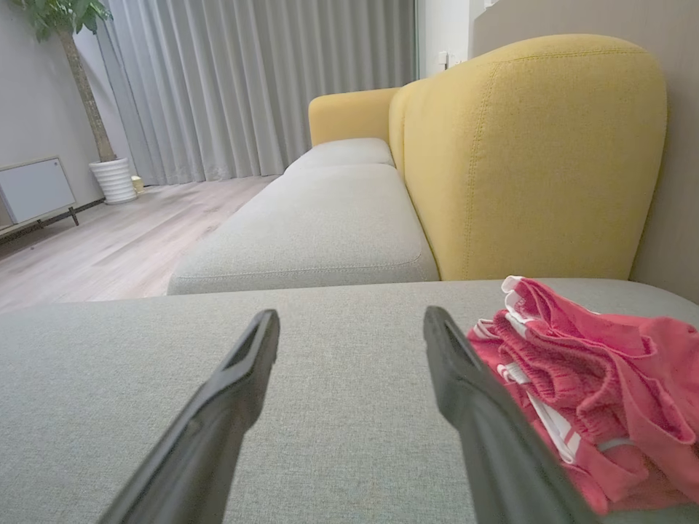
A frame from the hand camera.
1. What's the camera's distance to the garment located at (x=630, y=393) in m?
0.18 m
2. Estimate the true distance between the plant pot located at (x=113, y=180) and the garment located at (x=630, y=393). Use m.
3.91 m
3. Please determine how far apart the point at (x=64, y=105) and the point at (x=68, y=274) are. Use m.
2.13 m
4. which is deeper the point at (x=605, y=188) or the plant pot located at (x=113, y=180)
The plant pot located at (x=113, y=180)
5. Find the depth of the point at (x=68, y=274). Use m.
1.75 m
